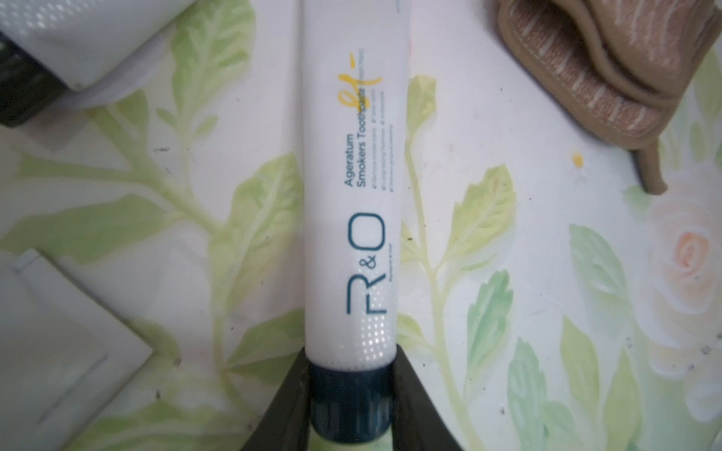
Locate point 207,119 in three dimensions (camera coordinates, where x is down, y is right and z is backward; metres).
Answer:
(-0.034, -0.054, -0.091)

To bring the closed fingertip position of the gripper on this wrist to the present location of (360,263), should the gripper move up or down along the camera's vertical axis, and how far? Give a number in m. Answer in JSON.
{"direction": "up", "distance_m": 0.038}

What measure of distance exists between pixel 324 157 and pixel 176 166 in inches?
2.02

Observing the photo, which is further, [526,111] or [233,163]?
[526,111]

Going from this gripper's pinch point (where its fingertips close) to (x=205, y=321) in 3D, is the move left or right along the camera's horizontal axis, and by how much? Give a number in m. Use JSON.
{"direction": "left", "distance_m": 0.052}

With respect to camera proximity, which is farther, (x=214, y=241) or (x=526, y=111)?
(x=526, y=111)

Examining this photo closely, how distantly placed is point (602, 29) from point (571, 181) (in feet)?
0.210

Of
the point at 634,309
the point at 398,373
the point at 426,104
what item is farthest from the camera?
the point at 634,309

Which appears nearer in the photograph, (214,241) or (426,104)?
(214,241)

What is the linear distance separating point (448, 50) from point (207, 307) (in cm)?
14.2

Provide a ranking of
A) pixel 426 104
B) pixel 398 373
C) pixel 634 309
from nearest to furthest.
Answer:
pixel 398 373, pixel 426 104, pixel 634 309

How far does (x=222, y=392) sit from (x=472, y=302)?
10.2 centimetres

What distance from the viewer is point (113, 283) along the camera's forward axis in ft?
0.268

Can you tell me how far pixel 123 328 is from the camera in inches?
3.16

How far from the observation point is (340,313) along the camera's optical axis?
7.9 cm

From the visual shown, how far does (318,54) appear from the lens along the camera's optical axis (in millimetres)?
92

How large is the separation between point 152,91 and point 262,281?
0.073 m

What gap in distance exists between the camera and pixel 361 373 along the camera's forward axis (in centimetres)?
7.6

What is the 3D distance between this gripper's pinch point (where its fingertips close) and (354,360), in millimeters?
22

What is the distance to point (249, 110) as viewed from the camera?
0.095m

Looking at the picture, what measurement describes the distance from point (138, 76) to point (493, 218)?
0.492 feet

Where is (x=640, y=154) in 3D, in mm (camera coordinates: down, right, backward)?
(-34, 156, -138)

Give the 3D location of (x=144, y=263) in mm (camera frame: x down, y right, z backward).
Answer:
(13, -70, -84)

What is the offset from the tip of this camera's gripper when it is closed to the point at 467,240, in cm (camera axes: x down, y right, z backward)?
(-4.2, 4.9, -1.7)

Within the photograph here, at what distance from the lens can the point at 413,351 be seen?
0.102 metres

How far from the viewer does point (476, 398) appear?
0.107 metres

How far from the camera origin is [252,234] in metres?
0.091
